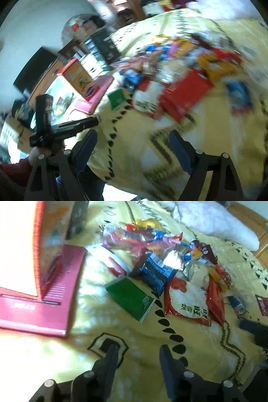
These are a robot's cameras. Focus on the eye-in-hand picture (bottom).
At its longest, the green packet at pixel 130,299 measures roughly 67 mm.
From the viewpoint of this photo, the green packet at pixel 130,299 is 191 mm away.
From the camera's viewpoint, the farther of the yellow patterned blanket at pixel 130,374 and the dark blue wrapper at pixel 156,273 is the dark blue wrapper.
